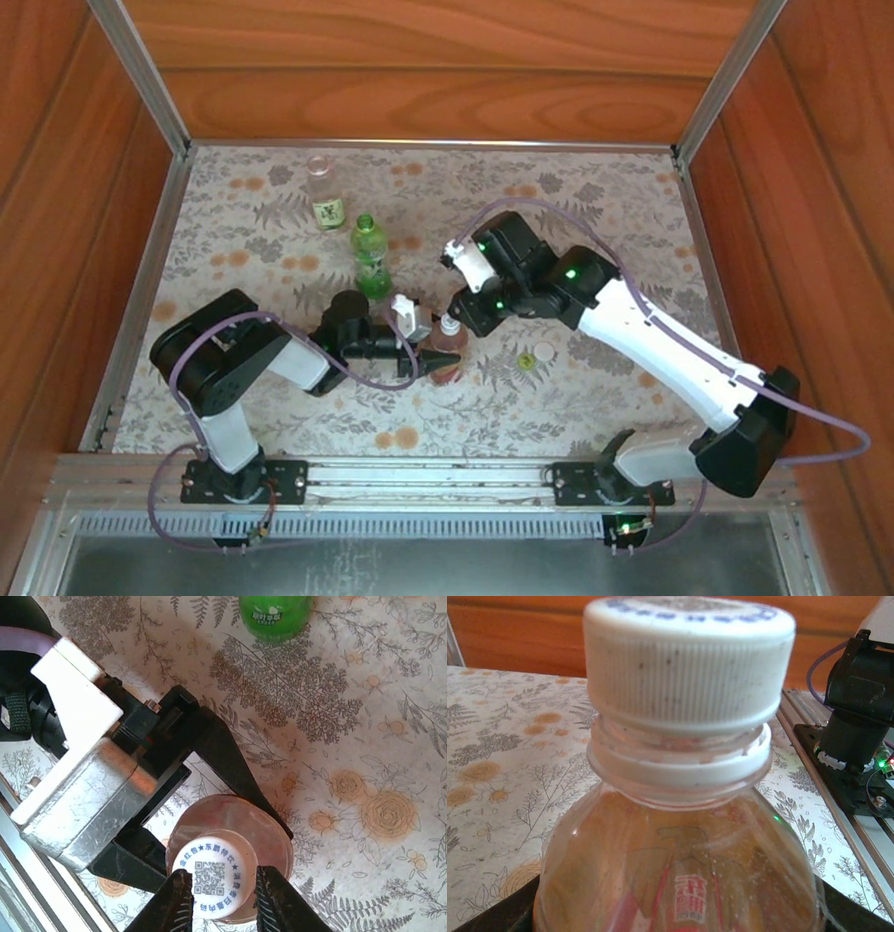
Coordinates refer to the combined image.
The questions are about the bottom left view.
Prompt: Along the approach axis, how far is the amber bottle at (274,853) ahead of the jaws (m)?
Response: about 0.050 m

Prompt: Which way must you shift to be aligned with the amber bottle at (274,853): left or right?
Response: right

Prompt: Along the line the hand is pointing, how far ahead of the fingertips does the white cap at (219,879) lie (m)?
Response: about 0.012 m

